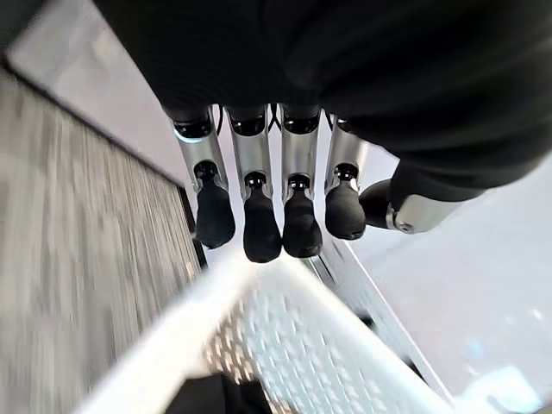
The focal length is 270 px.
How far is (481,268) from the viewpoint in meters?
0.913

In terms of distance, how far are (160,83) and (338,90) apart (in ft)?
0.148

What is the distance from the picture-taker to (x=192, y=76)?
0.216 feet

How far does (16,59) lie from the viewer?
0.925 metres

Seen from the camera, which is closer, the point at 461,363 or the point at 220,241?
the point at 220,241

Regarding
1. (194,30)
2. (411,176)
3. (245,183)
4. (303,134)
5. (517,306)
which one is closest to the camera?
(194,30)

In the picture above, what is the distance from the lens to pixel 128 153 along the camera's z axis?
124.3 centimetres

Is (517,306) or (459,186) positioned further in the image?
(517,306)

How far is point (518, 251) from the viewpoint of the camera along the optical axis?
0.889 metres

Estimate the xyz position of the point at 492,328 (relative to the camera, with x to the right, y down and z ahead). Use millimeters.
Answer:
(673, 338, 868)

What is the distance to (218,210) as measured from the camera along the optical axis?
11.8cm

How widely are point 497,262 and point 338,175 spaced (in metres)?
1.060

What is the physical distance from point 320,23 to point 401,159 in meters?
0.038

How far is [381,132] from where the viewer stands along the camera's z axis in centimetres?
6.5

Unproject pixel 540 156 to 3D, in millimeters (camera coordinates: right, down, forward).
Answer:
(58, -15, 60)

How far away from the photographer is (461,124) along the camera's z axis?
52 millimetres

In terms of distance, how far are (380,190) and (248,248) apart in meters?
0.060

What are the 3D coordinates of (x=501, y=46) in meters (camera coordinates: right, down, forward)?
(0.034, -0.028, 0.042)

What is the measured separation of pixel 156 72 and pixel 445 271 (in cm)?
109.1

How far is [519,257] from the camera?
2.901ft

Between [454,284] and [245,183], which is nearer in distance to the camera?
[245,183]

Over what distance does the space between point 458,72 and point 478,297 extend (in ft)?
3.578

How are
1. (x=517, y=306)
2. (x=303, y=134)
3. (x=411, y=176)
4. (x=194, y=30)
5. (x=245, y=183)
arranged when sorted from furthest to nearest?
(x=517, y=306)
(x=245, y=183)
(x=303, y=134)
(x=411, y=176)
(x=194, y=30)
